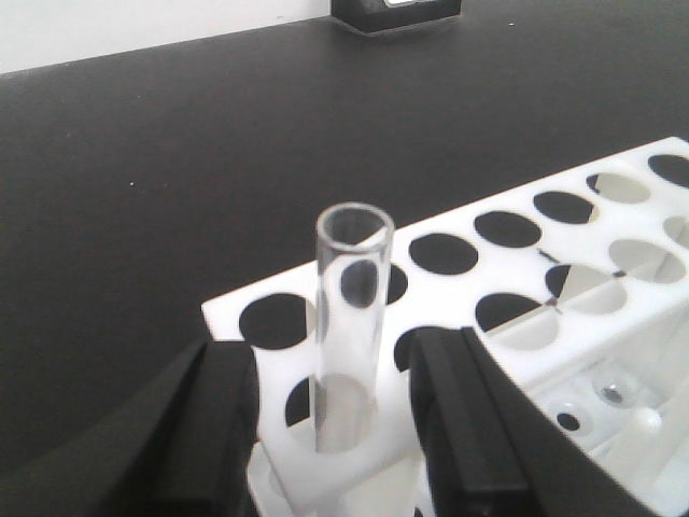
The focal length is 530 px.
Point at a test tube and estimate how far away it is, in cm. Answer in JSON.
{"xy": [355, 232], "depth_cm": 11.0}
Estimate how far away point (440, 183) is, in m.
0.383
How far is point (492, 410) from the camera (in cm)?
8.8
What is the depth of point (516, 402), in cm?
8.7
